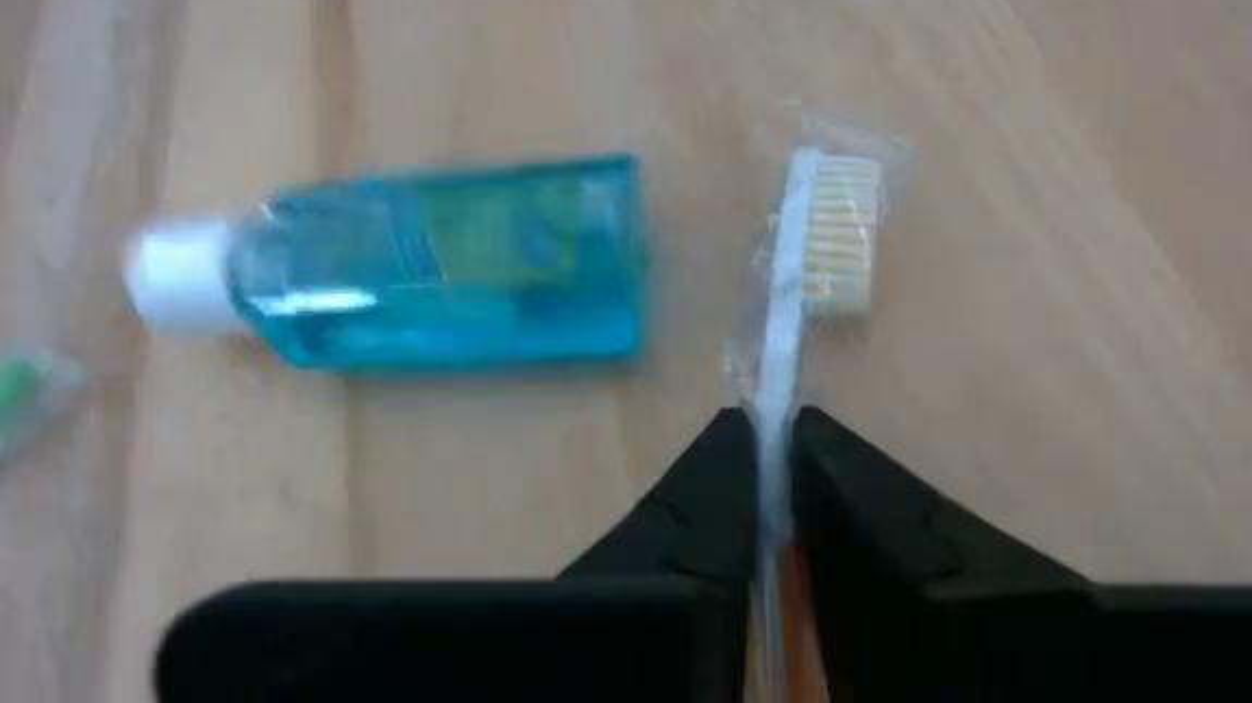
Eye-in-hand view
Which half, bottom or top, does the small blue bottle seen at column 414, row 262 occupy after the frame is given a three-quarter turn clockwise?
bottom
Cropping away the half of the image without the small blue bottle seen at column 414, row 262, which half would be kept, left or right?
left
